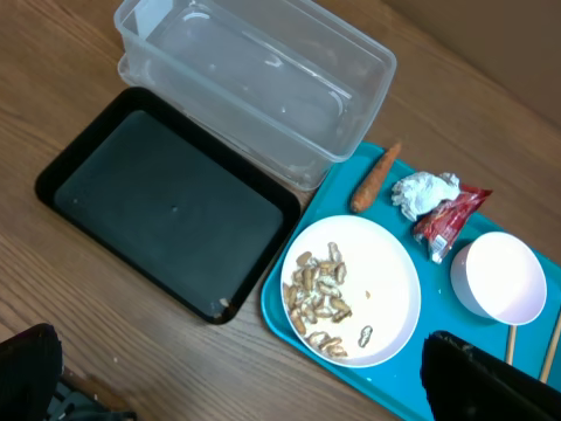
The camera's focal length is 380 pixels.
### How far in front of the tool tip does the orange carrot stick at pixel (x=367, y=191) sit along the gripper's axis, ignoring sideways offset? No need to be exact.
16 in

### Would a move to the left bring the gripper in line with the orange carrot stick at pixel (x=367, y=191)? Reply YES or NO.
NO

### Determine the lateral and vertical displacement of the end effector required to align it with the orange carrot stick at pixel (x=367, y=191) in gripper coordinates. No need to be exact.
7 in to the right and 5 in down

